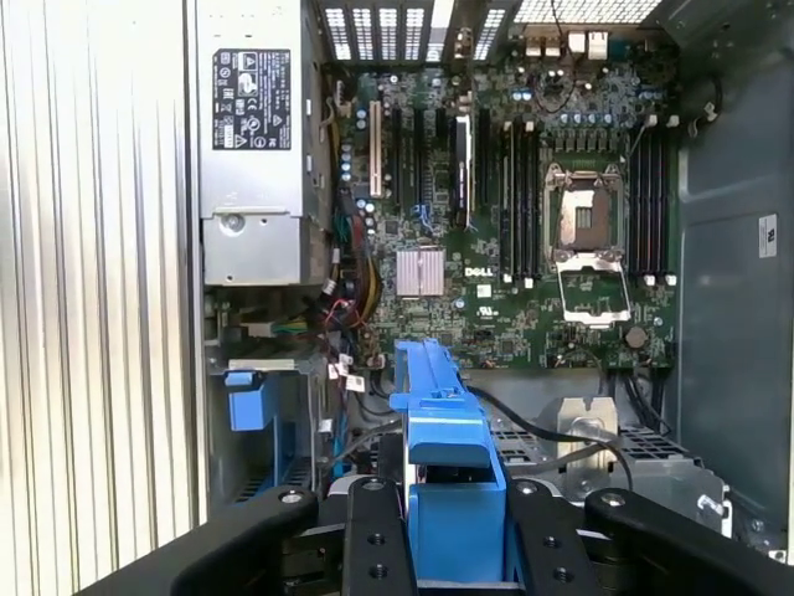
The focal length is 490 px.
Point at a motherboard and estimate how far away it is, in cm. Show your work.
Location: (511, 185)
Edges: (508, 57), (508, 366)
Size in pixels = 366 - 57 = 309 px
Real size ≈ 29.3 cm
Depth = focal length · real size / size in pixels = 490 · 29.3 / 309 = 46.5 cm
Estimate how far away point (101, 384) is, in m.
0.498
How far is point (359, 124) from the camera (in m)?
0.456
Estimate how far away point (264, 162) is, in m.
0.317
